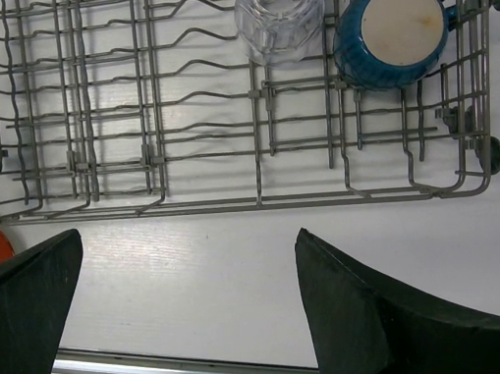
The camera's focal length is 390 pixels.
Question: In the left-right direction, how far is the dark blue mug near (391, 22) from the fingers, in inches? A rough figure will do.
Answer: 6 in right

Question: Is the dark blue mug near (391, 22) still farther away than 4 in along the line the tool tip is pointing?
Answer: yes

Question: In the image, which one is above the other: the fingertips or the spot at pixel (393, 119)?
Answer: the spot at pixel (393, 119)

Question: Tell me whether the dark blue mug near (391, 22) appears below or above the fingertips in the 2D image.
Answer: above

